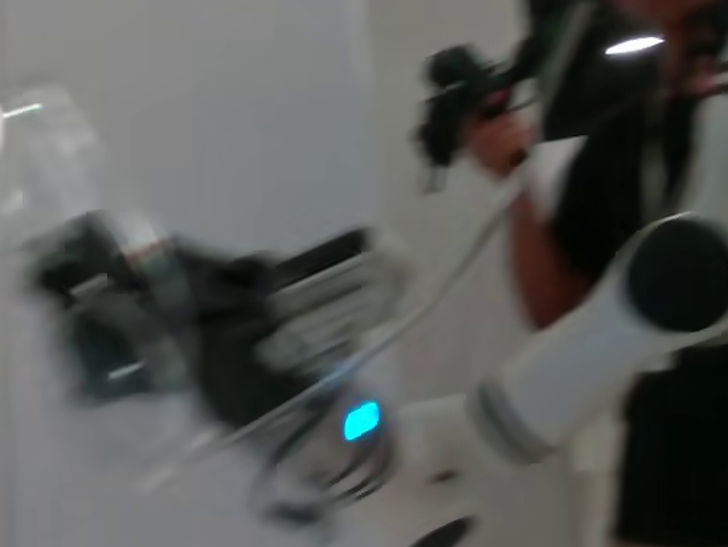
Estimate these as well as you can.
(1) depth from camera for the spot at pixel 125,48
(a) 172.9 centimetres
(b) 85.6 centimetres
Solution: b
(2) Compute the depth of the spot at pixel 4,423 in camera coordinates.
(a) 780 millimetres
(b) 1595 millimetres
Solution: a
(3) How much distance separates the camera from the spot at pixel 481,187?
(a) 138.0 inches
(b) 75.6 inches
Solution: b
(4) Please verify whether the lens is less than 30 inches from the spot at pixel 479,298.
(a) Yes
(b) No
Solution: b
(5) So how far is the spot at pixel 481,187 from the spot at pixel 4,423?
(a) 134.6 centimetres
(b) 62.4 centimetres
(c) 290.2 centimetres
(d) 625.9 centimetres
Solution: a
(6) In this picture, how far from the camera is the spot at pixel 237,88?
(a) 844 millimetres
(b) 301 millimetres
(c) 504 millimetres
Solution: a
